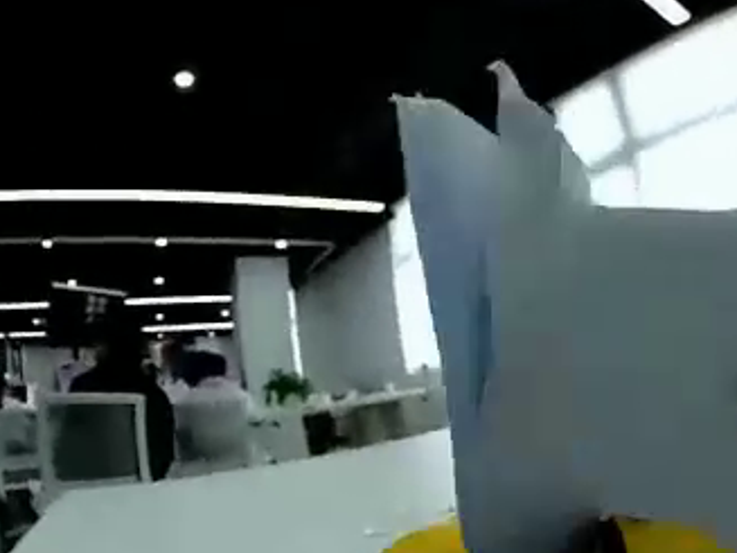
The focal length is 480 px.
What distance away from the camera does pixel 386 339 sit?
5.298 metres

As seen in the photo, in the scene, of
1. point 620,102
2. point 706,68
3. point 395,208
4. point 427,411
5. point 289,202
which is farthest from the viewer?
point 395,208

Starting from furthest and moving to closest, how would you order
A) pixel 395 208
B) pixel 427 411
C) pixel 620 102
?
pixel 395 208 > pixel 427 411 > pixel 620 102

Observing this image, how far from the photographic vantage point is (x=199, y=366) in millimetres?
2684

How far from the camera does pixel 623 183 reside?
266.8 cm

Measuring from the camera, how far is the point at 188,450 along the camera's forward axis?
2212 mm

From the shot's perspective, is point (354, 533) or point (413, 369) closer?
point (354, 533)

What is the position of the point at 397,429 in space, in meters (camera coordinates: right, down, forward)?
(0.186, 1.181, 3.592)

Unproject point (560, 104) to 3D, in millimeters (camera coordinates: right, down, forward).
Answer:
(1336, -1293, 3148)

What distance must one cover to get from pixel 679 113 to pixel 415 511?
2.804 m

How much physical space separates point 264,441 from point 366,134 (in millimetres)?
2687

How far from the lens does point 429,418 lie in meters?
3.629

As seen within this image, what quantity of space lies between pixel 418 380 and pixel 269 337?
2.166m

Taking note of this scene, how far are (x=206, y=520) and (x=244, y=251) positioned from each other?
5841mm

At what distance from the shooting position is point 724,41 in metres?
1.974

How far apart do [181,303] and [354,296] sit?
2972 mm

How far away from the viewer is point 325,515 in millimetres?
547

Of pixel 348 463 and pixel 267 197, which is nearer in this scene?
pixel 348 463

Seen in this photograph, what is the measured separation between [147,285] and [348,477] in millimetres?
6961

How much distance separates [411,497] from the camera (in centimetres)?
57.2

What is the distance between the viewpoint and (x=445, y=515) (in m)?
0.473

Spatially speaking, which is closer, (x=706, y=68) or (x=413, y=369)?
(x=706, y=68)

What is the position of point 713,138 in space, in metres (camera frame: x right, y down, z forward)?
(1.878, -0.836, 2.090)
